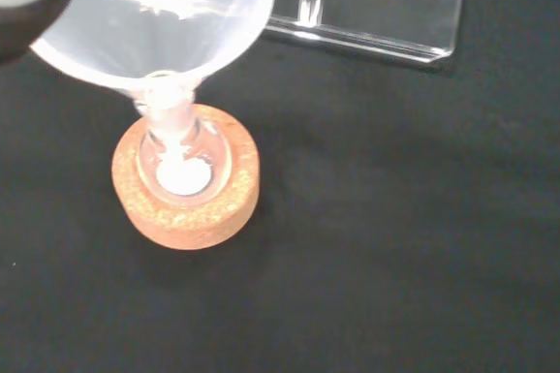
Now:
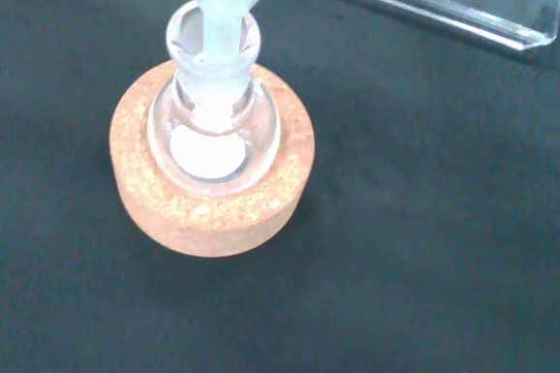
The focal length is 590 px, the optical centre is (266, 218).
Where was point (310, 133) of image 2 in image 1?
[255, 153]
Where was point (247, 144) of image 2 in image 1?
[211, 168]
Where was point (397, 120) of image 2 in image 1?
[330, 131]
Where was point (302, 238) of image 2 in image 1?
[262, 229]
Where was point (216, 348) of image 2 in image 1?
[203, 314]
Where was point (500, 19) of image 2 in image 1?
[407, 42]
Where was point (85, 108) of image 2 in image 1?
[95, 154]
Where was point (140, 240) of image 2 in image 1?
[143, 244]
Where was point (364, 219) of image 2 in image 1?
[308, 209]
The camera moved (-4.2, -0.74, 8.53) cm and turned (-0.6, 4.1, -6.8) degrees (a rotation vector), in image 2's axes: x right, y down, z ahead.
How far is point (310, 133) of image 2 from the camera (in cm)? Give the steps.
Same point in image 1: (255, 153)
Lens distortion: small
Without the rotation = (255, 153) rotated by (0.6, -4.1, 6.8) degrees = (221, 143)
Parallax in x = 221 - 310 = -89 px
Pixels from centre = 221 - 266 = -45 px
Depth = (focal length * move right - pixels from centre * move ahead) / parallax = (590 * (-4.2) - (-45) * 8.53) / (-89) = (-2478 - (-383.85)) / (-89) = -2094.15 / (-89) = 23.5 cm
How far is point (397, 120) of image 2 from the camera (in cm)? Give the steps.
Same point in image 1: (330, 131)
Lens distortion: small
Without the rotation = (330, 131) rotated by (0.6, -4.1, 6.8) degrees = (298, 131)
Parallax in x = 298 - 397 = -99 px
Pixels from centre = 298 - 266 = 32 px
Depth = (focal length * move right - pixels from centre * move ahead) / parallax = (590 * (-4.2) - 32 * 8.53) / (-99) = (-2478 - 272.96) / (-99) = -2750.96 / (-99) = 27.8 cm
